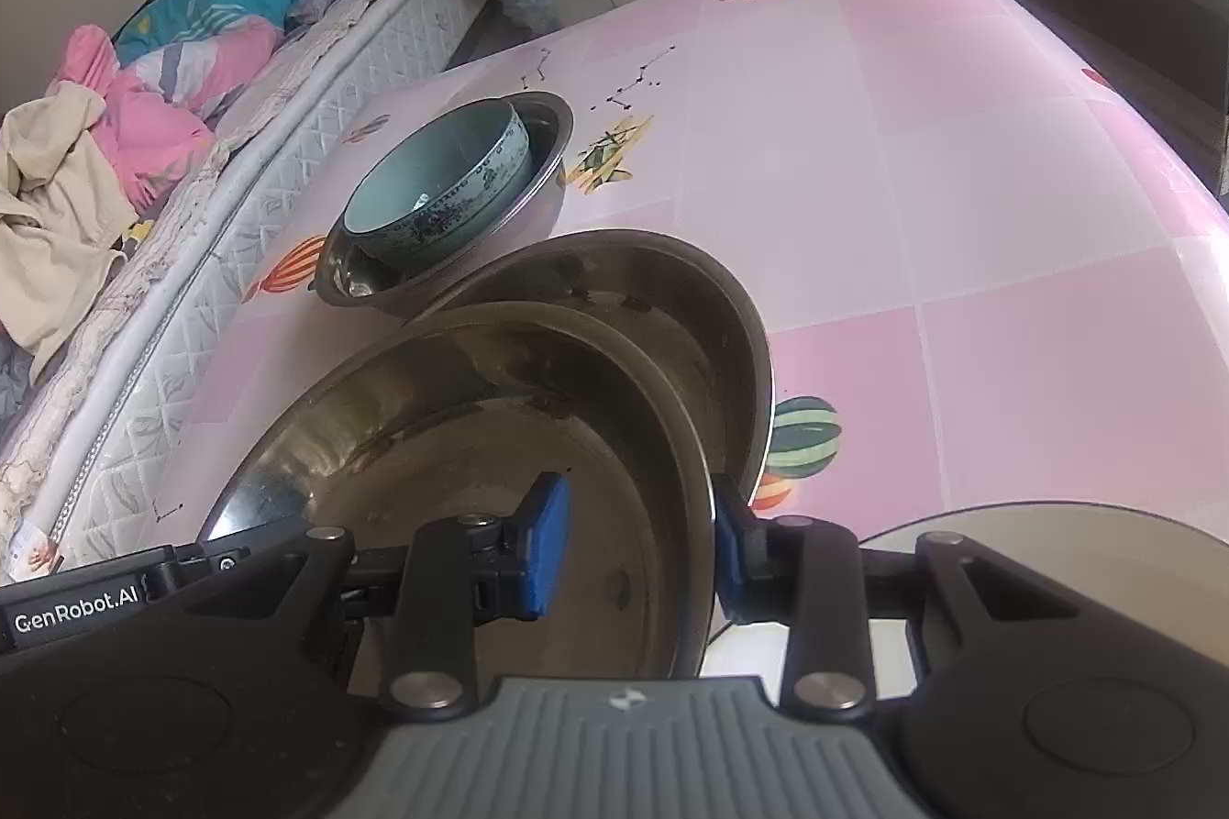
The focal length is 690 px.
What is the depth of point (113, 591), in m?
0.126
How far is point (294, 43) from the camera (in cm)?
124.8
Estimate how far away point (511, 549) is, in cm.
9.7
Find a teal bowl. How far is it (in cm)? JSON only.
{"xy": [401, 222], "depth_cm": 31.8}
